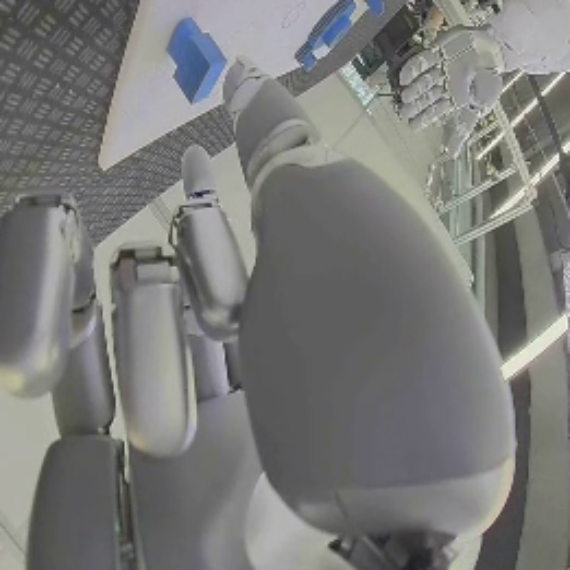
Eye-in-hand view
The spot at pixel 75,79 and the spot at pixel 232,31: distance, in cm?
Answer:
9.3 cm.
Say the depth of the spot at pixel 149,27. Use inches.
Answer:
3.5 in.
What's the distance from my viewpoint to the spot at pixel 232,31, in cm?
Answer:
14.1 cm.
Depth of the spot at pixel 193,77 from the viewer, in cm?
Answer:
10.8 cm.
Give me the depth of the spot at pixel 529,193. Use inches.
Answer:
47.5 in.
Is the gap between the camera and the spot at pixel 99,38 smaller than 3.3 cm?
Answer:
No.
